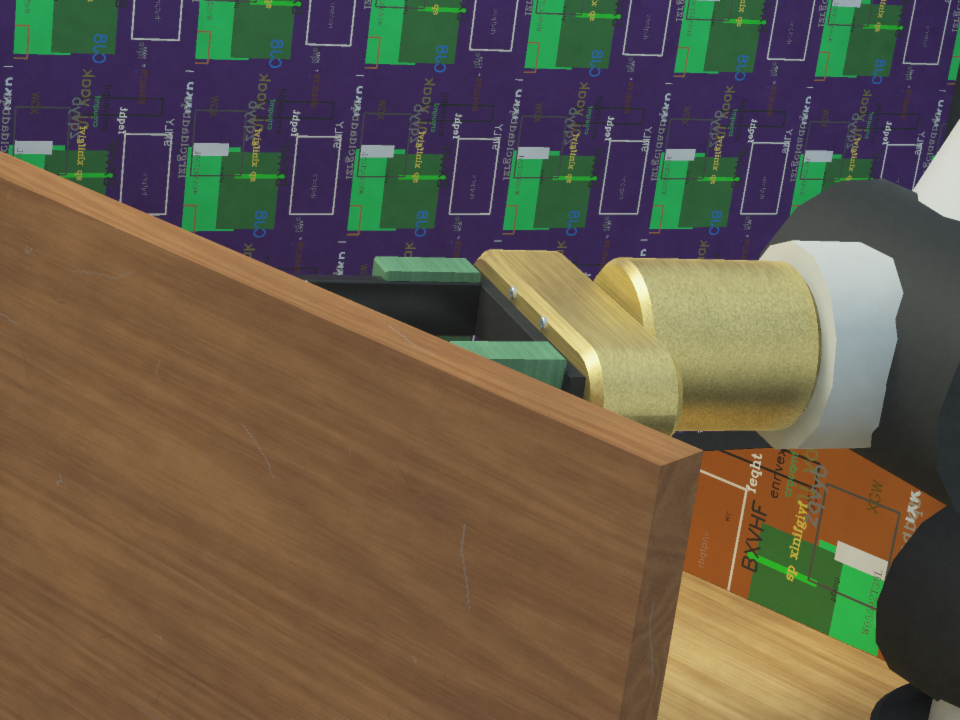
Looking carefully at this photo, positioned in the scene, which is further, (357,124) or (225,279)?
(357,124)

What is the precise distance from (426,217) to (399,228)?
0.014m

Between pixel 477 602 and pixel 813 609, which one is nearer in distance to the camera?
pixel 477 602

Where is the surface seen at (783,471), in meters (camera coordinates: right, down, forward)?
(0.182, 0.067, 1.315)

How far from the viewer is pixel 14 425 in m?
0.795

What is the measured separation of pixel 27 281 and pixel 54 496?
0.257 feet

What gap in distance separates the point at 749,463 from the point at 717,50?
12.98 inches

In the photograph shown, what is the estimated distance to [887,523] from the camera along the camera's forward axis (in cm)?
127.5

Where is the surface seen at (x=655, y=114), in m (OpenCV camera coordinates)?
(0.087, -0.122, 1.085)

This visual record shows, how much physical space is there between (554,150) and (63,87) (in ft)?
0.804

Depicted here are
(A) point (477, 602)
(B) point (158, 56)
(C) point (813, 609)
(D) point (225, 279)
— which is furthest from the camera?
(C) point (813, 609)

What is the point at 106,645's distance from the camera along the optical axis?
78.3 centimetres

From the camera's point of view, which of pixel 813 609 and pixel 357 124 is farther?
pixel 813 609

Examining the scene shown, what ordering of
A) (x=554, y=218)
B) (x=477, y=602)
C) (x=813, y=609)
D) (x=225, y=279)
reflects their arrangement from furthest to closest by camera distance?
1. (x=813, y=609)
2. (x=554, y=218)
3. (x=225, y=279)
4. (x=477, y=602)

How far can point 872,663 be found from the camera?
1.291 metres

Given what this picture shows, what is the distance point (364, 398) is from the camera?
26.42 inches

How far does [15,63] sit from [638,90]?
0.307 metres

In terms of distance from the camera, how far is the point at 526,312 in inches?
32.99

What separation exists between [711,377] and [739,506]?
51.9 cm

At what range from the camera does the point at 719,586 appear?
1362 mm

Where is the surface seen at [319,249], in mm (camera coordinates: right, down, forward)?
(-76, -53, 1041)

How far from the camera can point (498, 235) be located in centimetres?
107.6

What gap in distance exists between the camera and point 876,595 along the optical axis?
1289mm
